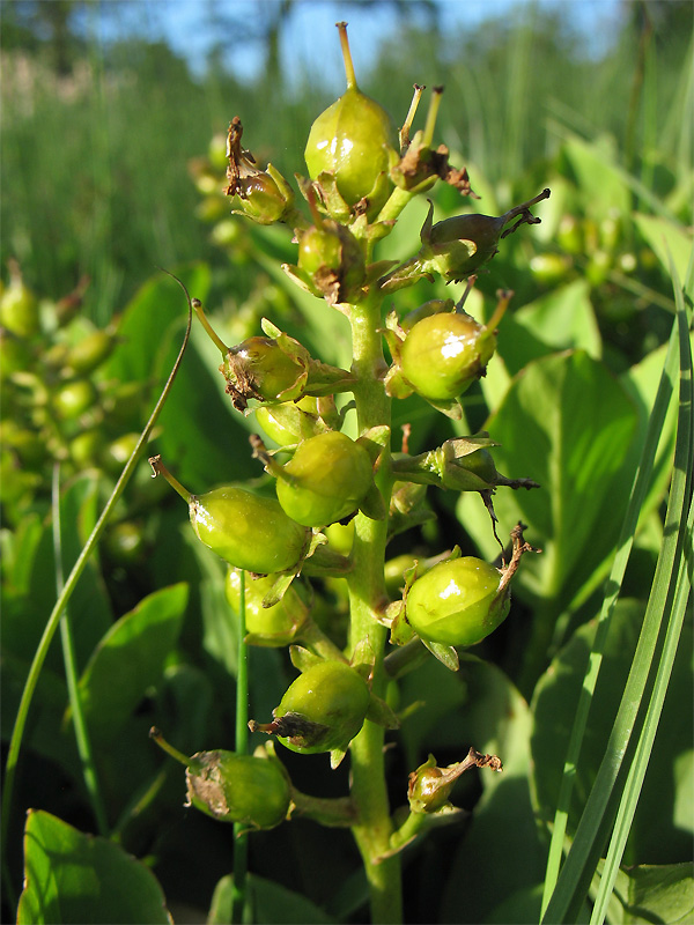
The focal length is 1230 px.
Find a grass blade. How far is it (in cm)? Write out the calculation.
Position in the image: (607, 616)
Edges: (543, 912), (672, 330)
Size in the image = sqrt((672 - 543)**2 + (912 - 330)**2) = 596 px
True size ~ 5.8 cm
Depth = focal length * true size / size in the image = 1230 * 5.8 / 596 = 12.0 cm
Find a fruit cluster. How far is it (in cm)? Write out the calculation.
Position in the image: (353, 457)
Edges: (341, 23), (364, 856)
Size in the image = sqrt((364 - 341)**2 + (856 - 23)**2) = 833 px
True size ~ 7.4 cm
Depth = focal length * true size / size in the image = 1230 * 7.4 / 833 = 10.9 cm
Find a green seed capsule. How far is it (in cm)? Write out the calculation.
Position in the image: (353, 143)
Edges: (339, 23), (371, 213)
Size in the image = sqrt((371 - 339)**2 + (213 - 23)**2) = 193 px
True size ~ 1.7 cm
Depth = focal length * true size / size in the image = 1230 * 1.7 / 193 = 10.8 cm
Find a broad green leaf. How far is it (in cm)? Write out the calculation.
Position in the image: (569, 474)
Edges: (544, 645), (576, 352)
Size in the image = sqrt((576 - 544)**2 + (645 - 352)**2) = 295 px
True size ~ 3.8 cm
Depth = focal length * true size / size in the image = 1230 * 3.8 / 295 = 15.8 cm
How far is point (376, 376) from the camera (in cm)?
11.4
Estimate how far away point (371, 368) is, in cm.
11.4
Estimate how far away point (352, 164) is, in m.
0.109
